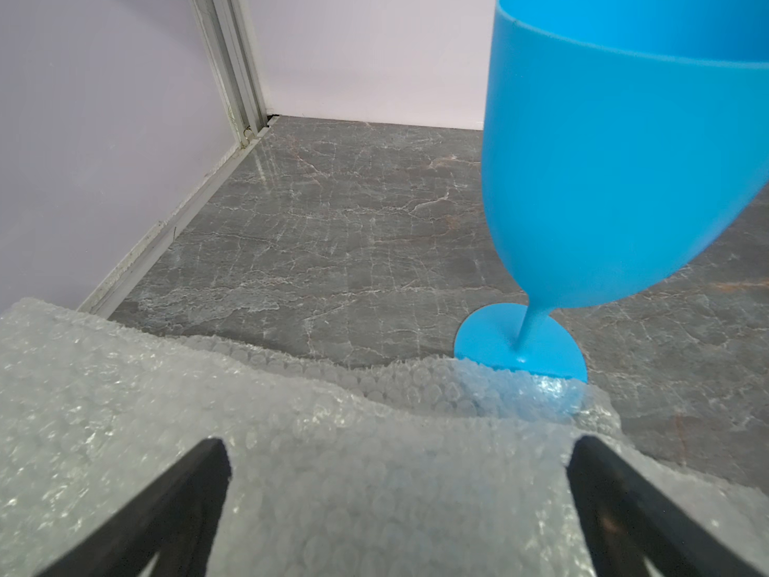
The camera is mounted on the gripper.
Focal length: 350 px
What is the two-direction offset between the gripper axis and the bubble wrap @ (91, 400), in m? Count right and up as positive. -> (-0.153, -0.053)
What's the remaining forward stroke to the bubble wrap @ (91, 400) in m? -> 0.068
